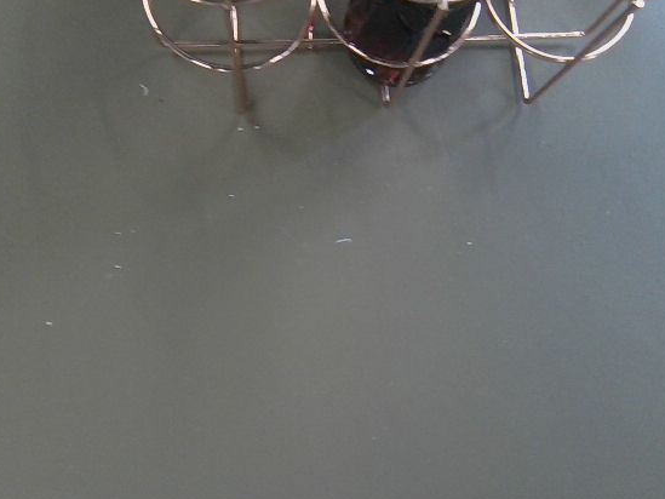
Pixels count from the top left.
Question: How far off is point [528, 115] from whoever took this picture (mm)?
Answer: 365 millimetres

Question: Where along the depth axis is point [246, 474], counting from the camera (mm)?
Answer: 315 millimetres

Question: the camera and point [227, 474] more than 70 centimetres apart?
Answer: no

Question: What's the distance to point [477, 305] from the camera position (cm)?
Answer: 34.4 centimetres

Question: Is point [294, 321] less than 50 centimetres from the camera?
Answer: yes

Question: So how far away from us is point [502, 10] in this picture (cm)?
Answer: 37.4 centimetres

